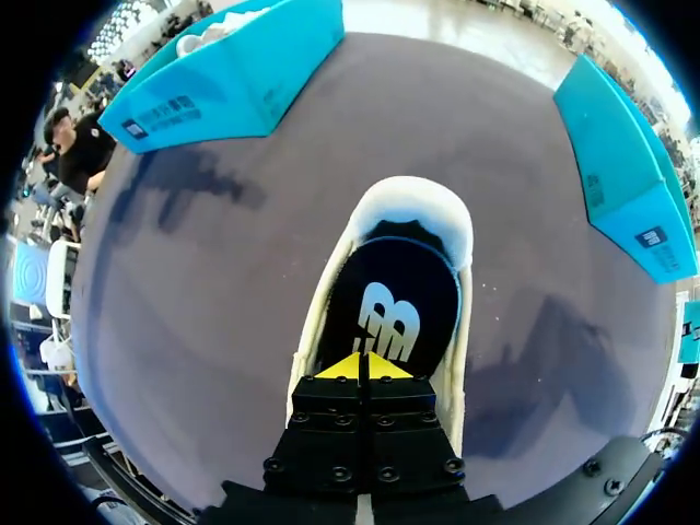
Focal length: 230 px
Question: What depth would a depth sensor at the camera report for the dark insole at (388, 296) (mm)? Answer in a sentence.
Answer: The dark insole at (388, 296) lies at roughly 96 millimeters from the camera.

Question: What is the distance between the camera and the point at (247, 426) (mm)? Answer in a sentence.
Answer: The distance between the lens and the point at (247, 426) is 163 millimeters.

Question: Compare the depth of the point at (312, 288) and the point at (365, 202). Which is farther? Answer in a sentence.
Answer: Checking the point at (312, 288) against the point at (365, 202), the farther from the camera turns out to be the point at (312, 288).

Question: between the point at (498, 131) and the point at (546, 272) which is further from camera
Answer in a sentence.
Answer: Ranking the point at (498, 131) and the point at (546, 272) by depth, the farther comes out as the point at (498, 131).

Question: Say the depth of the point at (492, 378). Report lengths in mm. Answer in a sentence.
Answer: The depth of the point at (492, 378) is 166 millimeters.

